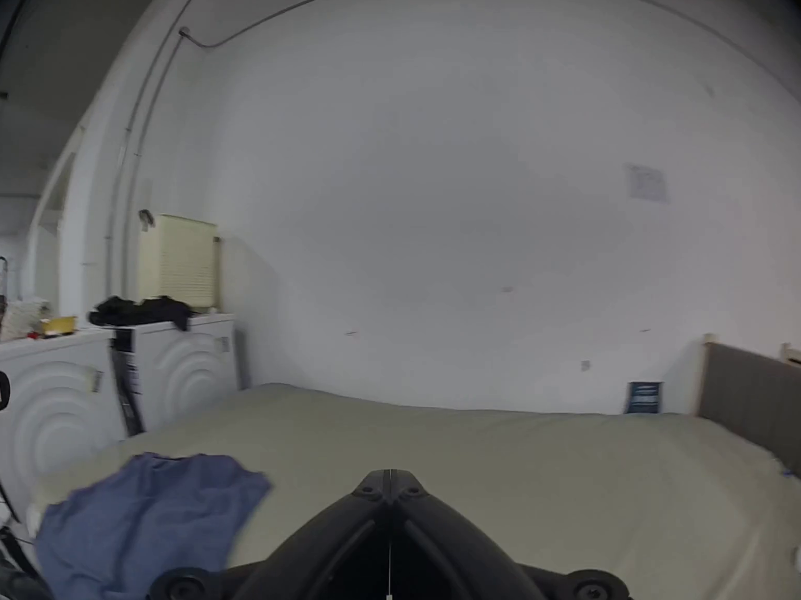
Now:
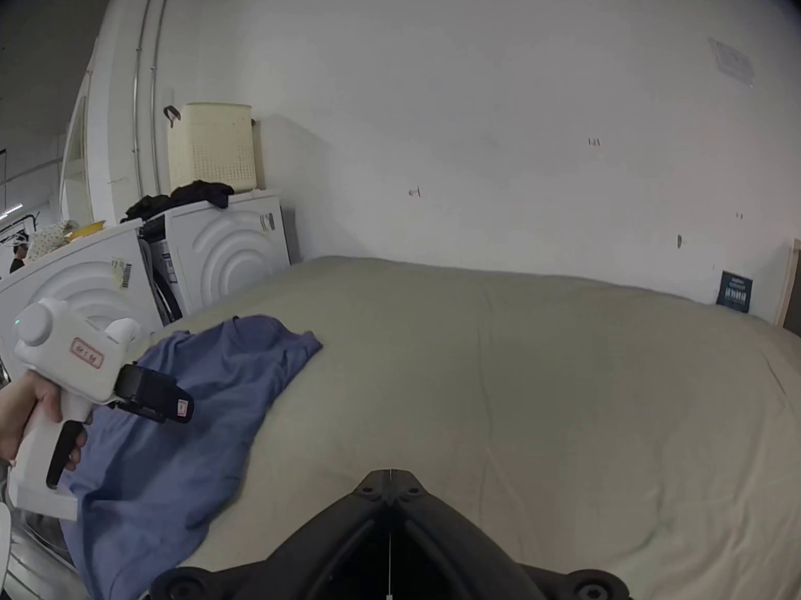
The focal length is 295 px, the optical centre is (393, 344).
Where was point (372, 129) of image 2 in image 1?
[320, 270]
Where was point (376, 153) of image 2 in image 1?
[321, 293]
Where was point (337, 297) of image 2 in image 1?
[282, 434]
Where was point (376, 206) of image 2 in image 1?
[318, 341]
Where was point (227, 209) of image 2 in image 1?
[188, 331]
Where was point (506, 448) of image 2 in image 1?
hidden
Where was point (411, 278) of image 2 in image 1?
[345, 417]
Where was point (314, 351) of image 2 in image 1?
[266, 490]
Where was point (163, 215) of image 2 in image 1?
[131, 329]
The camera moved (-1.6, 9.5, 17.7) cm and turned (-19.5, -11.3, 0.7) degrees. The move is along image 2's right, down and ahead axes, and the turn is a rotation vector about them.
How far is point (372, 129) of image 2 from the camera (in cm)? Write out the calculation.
Match in image 1: (320, 270)
Lens distortion: too large to triangulate
Estimated depth ≈ 95.3 cm
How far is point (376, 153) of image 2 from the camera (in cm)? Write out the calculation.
Match in image 1: (321, 293)
Lens distortion: too large to triangulate
Estimated depth ≈ 99.6 cm
